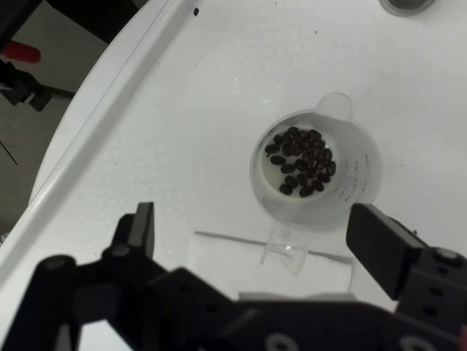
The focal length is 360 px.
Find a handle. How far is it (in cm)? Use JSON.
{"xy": [334, 106], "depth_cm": 31.7}
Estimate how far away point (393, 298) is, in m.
0.127
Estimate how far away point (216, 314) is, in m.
0.083
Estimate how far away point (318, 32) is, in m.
0.312
